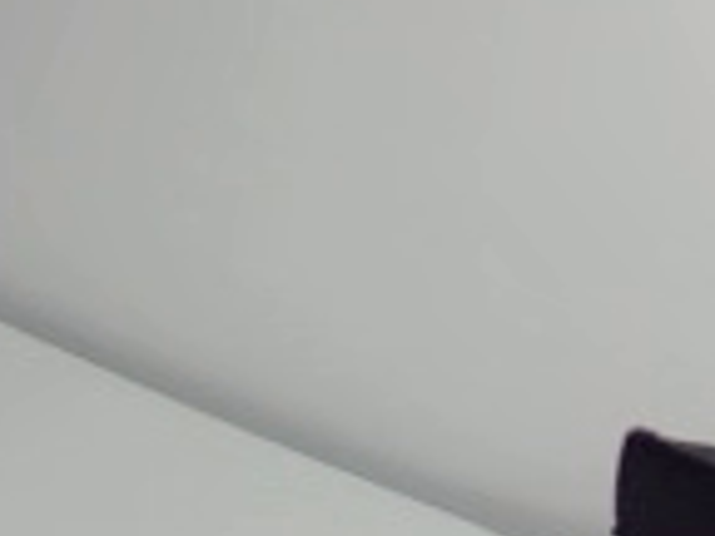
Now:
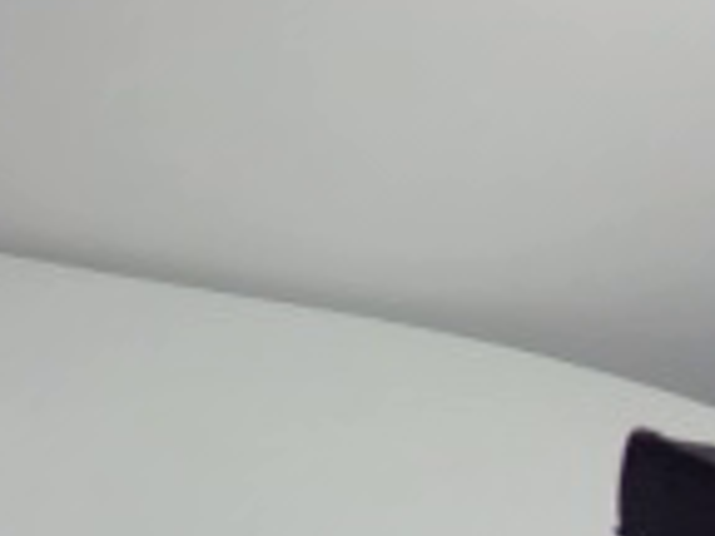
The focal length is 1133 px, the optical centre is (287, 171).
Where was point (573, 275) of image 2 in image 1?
out of view
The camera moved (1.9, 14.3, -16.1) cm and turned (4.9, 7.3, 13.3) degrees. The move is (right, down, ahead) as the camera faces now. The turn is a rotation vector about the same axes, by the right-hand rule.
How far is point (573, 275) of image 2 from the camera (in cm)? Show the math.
Match in image 1: out of view, so can't triangulate
Depth ~ 83.3 cm
